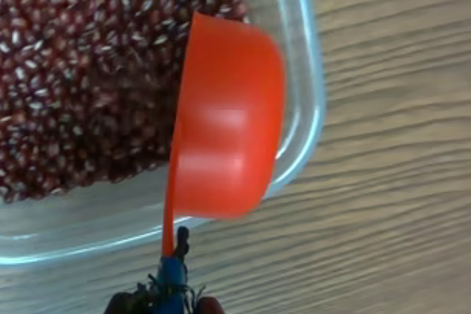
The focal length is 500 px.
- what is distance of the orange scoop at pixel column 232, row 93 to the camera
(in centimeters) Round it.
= 14
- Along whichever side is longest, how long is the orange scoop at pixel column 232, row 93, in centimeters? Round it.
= 6
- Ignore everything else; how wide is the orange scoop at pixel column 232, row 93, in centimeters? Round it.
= 3
